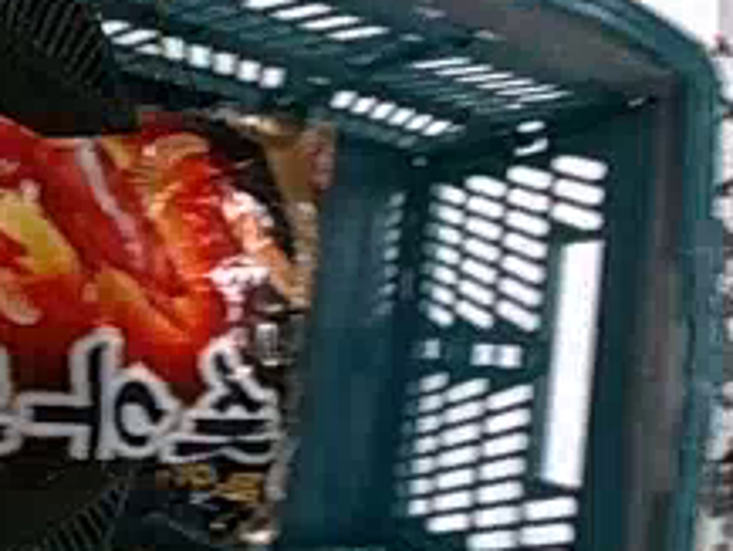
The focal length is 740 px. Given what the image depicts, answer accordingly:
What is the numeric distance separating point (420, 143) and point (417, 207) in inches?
1.39

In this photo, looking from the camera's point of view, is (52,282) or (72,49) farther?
(52,282)

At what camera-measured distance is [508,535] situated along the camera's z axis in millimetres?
313

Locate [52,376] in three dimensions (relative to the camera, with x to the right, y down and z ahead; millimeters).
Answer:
(-113, 37, 264)

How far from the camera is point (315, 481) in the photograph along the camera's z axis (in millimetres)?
374

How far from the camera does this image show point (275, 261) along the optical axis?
297 mm

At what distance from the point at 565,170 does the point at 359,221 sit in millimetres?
122

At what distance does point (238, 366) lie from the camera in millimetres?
292

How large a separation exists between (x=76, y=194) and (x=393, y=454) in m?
0.21

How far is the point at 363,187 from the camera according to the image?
0.40 m

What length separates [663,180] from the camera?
26.1 cm

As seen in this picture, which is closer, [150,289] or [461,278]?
[150,289]

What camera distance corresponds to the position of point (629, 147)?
278 millimetres

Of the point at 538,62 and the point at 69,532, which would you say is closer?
the point at 69,532

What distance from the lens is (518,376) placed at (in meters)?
0.32

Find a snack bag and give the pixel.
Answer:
[59, 268]

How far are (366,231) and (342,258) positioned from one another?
2.0cm

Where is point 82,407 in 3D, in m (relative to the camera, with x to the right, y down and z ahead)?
(-0.104, 0.048, 0.269)
